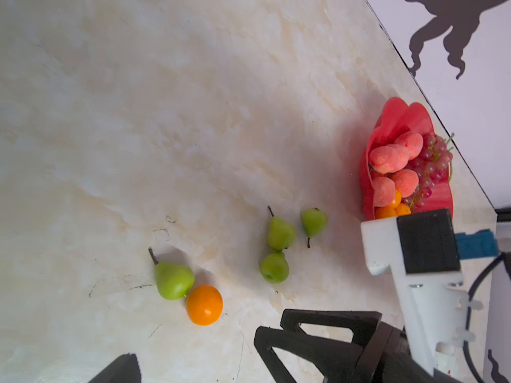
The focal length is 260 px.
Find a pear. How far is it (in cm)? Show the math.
Location: (174, 276)
Edges: (154, 275), (189, 267)
Span in pixels = sqrt((189 - 154)^2 + (275 - 267)^2) = 36 px
Actual span ≈ 2.8 cm
Depth = focal length * actual span / span in pixels = 260 * 2.8 / 36 = 20.2 cm
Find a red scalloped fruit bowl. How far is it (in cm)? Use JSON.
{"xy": [401, 118], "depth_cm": 41.4}
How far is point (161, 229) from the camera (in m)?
0.23
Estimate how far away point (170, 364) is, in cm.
23.2
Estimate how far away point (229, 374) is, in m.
0.26
